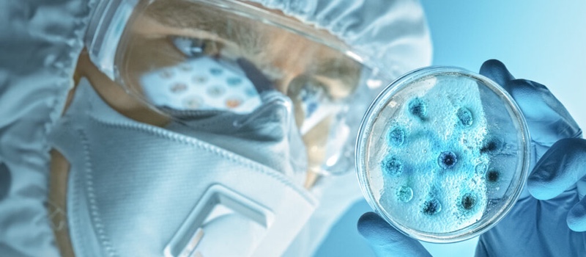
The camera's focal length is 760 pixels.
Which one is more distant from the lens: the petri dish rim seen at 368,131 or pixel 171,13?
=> pixel 171,13
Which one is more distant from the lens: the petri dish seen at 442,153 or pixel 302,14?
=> pixel 302,14
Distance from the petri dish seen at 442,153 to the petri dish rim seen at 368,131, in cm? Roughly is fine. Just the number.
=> 4
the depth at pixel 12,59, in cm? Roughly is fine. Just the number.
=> 46
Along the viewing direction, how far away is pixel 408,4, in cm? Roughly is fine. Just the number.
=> 51
